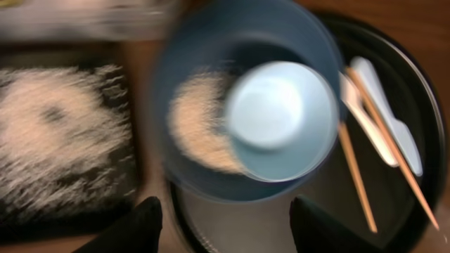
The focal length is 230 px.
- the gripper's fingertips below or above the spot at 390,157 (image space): Below
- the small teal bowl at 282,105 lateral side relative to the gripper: Right
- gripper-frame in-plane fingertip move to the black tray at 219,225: 0.3 inches to the left and 6.5 inches down
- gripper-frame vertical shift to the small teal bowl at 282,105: 0.9 inches down
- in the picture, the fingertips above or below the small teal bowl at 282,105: Below
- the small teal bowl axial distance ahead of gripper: 7.0 inches
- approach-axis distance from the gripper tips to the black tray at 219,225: 5.3 inches
